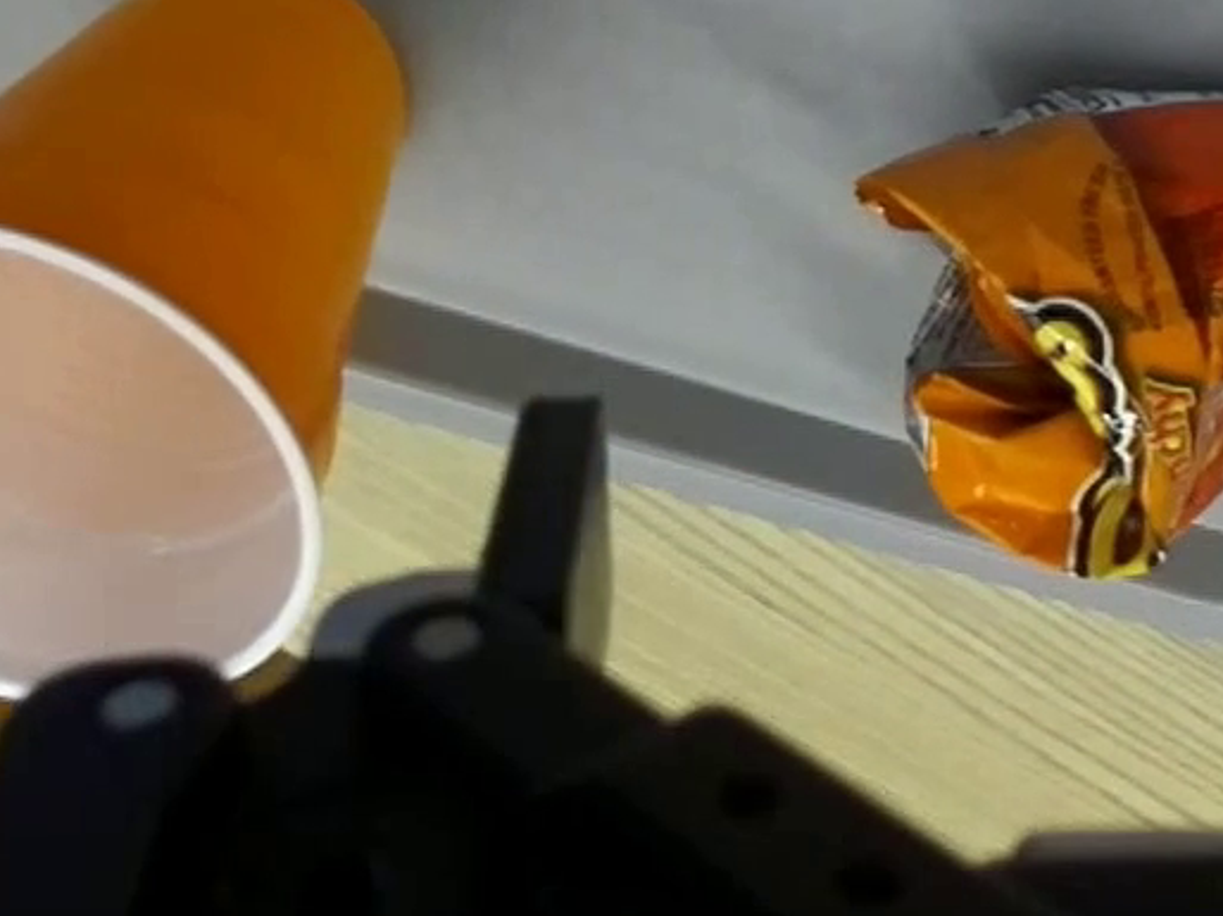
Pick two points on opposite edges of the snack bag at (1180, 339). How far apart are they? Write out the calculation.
True size ≈ 7.5 cm
Edges: (1169, 100), (1189, 530)
Size in pixels = sqrt((1189 - 1169)^2 + (530 - 100)^2) = 430 px
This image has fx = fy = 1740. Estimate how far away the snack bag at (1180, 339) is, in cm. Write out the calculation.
Depth = focal length * true size / size in pixels = 1740 * 7.5 / 430 = 30.3 cm
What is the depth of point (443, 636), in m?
0.11
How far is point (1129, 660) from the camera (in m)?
0.42
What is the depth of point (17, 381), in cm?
29.5
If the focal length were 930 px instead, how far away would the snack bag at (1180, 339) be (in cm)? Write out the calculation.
Depth = focal length * true size / size in pixels = 930 * 7.5 / 430 = 16.2 cm
